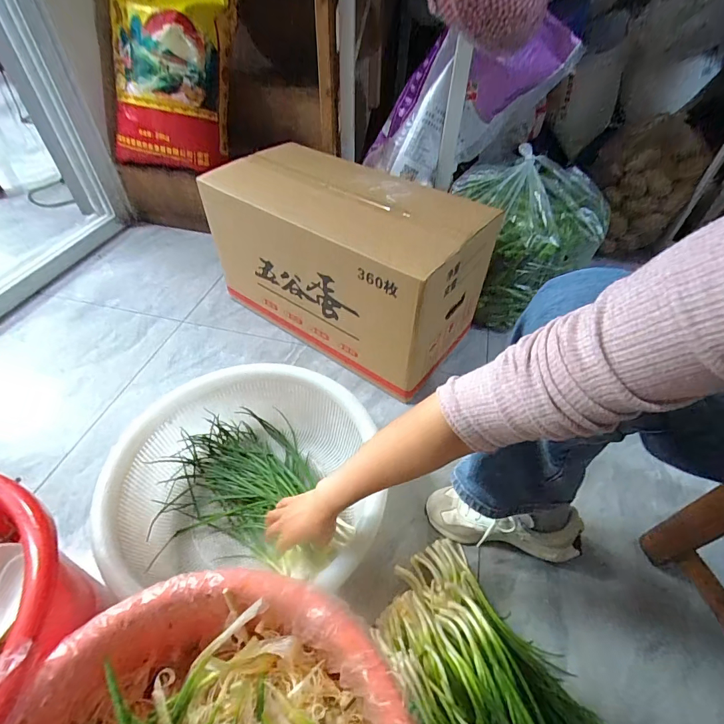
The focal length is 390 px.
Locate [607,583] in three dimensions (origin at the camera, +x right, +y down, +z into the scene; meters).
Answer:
(0.394, 0.357, 0.620)

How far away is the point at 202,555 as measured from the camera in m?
0.627

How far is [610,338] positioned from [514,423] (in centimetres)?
9.9

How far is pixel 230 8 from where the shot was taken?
1.031 m

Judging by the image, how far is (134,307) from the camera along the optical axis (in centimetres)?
105.4

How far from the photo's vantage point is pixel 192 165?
1.160 m

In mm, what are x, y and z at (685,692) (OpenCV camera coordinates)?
(448, 458, 535)

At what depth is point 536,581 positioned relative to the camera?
61.8cm

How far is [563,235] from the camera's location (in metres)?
0.899

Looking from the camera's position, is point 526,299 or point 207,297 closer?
point 526,299

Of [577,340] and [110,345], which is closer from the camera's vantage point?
[577,340]

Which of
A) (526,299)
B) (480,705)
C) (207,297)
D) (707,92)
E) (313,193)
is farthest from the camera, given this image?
(707,92)

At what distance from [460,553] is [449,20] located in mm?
1004

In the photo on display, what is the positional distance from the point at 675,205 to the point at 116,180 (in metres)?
1.722

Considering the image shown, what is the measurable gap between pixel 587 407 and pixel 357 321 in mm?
560

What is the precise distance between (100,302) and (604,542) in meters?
1.311

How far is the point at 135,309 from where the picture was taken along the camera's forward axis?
3.446 feet

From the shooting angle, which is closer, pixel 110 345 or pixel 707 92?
pixel 110 345

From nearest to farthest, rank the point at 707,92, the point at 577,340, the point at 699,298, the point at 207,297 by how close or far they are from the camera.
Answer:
the point at 699,298, the point at 577,340, the point at 207,297, the point at 707,92

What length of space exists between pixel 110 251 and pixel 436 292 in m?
1.149

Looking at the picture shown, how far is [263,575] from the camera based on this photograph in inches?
13.53

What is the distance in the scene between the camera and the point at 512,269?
899 millimetres

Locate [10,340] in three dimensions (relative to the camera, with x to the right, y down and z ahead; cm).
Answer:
(-89.7, -5.5, 98.3)
